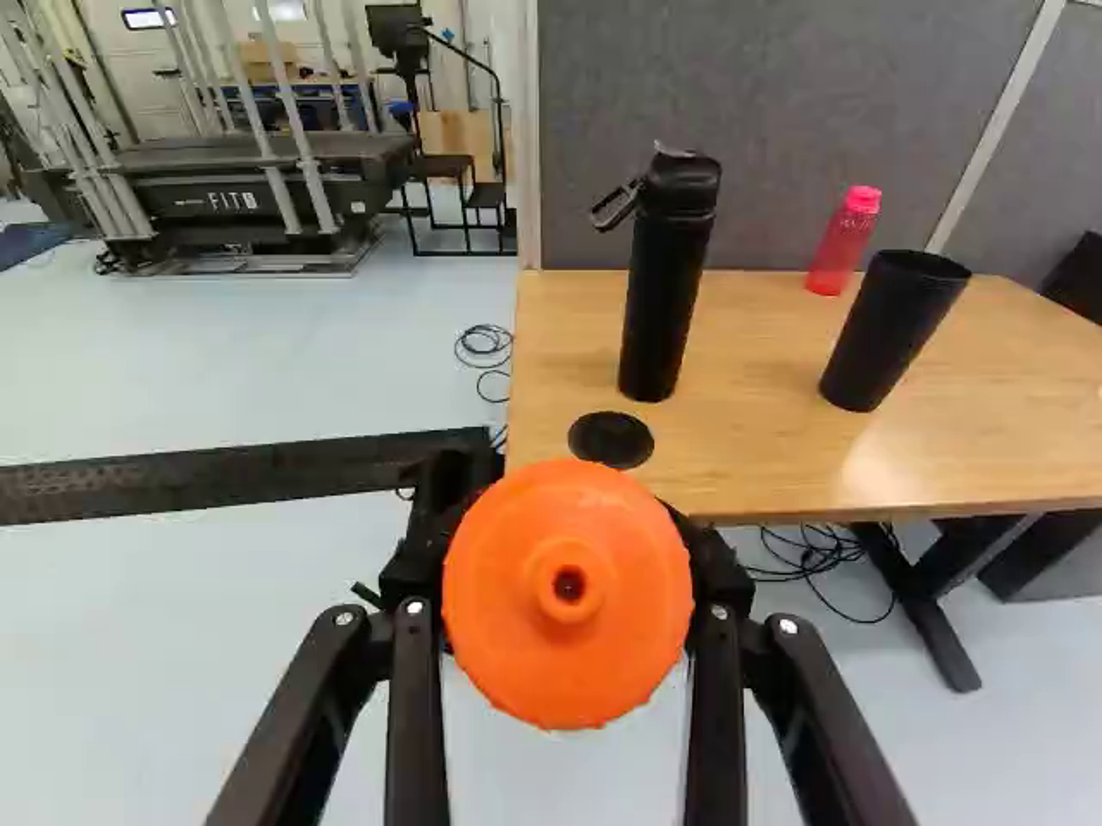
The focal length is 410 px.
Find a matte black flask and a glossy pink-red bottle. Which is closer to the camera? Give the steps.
Matte black flask: at (668, 283), depth ≈ 39.4 cm
Glossy pink-red bottle: at (848, 240), depth ≈ 68.1 cm
Compare the depths: 39.4 < 68.1
Closer: matte black flask
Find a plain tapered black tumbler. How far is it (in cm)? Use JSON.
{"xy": [887, 338], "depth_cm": 42.5}
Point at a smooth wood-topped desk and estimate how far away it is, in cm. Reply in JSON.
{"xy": [760, 465], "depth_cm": 42.6}
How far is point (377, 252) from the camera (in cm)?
279.4
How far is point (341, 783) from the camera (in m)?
0.722
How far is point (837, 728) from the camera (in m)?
0.090
